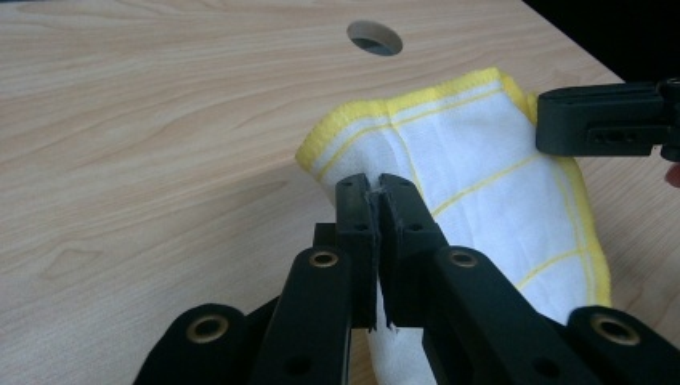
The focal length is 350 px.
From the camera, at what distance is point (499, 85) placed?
15.2 centimetres

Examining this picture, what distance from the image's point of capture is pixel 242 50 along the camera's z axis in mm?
248

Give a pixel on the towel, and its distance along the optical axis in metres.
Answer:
(481,161), 0.138 metres

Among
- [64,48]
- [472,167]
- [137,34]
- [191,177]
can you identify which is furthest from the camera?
[137,34]

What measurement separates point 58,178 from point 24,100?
57mm

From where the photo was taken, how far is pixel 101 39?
0.726 feet

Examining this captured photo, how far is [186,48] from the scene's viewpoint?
234mm

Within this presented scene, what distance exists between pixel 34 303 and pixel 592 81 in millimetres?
459

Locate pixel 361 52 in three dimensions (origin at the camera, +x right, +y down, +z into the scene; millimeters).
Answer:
(17, -114, 281)

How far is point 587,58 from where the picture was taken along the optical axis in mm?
376

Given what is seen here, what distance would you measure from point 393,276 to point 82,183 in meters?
0.163

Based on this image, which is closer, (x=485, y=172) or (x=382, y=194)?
(x=382, y=194)

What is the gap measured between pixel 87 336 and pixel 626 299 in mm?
276

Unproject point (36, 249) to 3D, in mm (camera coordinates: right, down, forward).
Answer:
(-128, 24, 145)

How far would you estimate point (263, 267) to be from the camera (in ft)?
0.538

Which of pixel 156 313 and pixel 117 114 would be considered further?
pixel 117 114

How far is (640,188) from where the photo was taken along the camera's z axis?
26.8cm

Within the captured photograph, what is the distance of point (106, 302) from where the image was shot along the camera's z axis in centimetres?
14.0
